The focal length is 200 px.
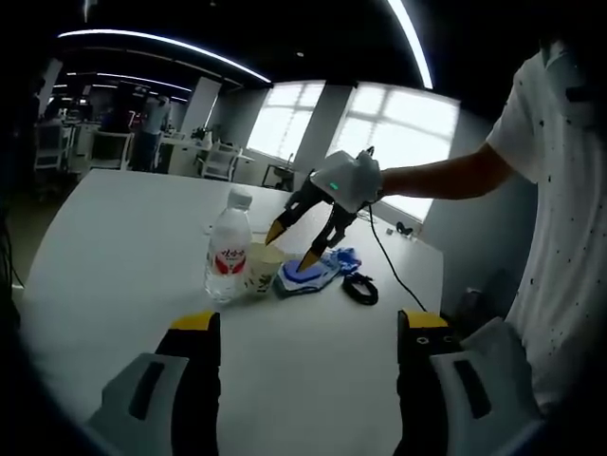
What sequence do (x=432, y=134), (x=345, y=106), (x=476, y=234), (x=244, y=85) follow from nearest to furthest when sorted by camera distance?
1. (x=476, y=234)
2. (x=432, y=134)
3. (x=345, y=106)
4. (x=244, y=85)

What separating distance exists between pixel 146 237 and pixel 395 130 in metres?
2.93

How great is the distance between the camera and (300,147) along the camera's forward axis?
3391mm

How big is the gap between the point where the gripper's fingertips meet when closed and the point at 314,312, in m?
0.25

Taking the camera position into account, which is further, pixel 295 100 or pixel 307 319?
pixel 295 100

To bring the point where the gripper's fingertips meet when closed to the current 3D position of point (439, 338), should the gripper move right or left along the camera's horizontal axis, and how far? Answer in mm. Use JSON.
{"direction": "right", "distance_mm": 65}

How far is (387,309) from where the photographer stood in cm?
43.7

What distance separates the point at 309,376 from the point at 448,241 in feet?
7.89

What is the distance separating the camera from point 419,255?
3.784 feet

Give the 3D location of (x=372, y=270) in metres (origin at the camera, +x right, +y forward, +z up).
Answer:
(0.215, 0.645, -0.151)

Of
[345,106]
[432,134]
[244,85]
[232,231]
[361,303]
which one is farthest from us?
[244,85]

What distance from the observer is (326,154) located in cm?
305.4

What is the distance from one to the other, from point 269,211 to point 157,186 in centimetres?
49.4

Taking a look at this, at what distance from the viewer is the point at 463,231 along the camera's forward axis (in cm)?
183.2

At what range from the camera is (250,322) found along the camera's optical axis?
0.886 ft

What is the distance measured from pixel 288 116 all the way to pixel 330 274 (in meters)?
3.96

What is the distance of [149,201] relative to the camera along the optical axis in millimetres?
471

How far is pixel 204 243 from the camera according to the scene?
16.38 inches

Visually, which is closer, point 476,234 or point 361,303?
point 361,303

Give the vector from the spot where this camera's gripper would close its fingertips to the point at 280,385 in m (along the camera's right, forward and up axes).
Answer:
(-0.033, 0.060, -0.144)

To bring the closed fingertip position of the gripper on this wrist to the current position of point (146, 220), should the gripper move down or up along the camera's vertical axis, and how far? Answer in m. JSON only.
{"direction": "up", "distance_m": 0.063}

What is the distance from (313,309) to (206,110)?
626.6cm

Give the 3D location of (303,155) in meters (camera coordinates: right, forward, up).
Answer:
(-0.088, 3.331, 1.228)

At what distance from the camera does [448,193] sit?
275mm

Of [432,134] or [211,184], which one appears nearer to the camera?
[211,184]

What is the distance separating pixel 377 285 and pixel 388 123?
2.70m

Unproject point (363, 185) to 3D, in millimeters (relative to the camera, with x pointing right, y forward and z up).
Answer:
(67, 234, 49)
